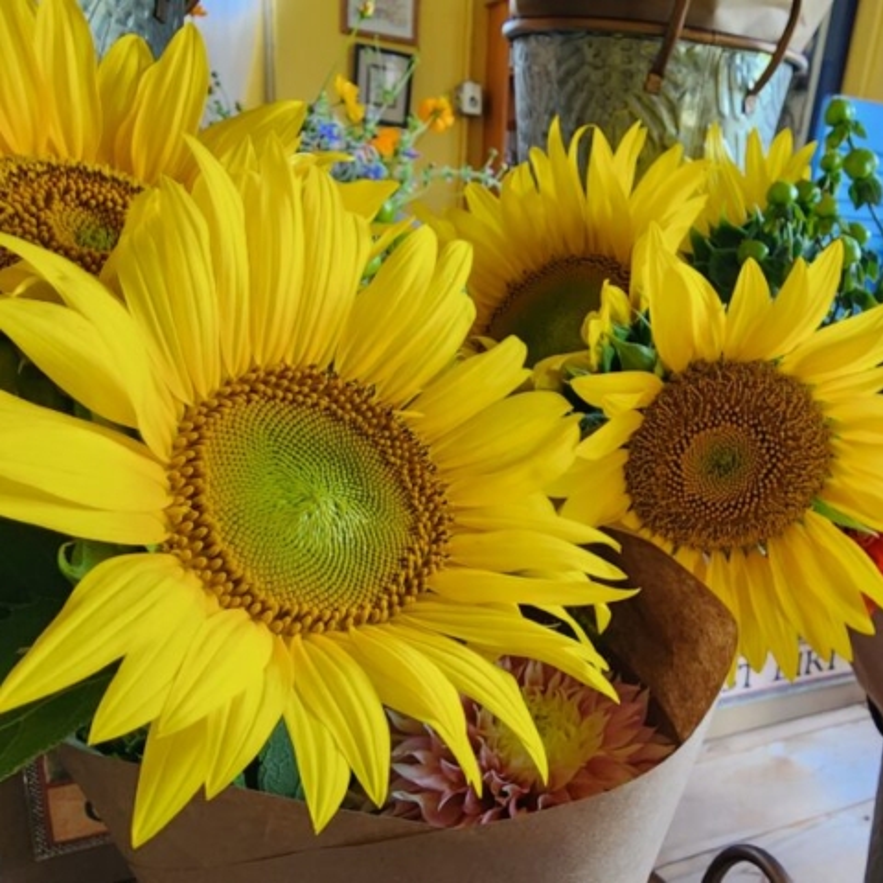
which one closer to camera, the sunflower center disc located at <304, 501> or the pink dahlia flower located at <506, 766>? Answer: The sunflower center disc
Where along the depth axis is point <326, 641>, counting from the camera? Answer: 15.0 inches
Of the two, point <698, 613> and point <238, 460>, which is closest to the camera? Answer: Point <238, 460>
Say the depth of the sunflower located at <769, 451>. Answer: 19.3 inches
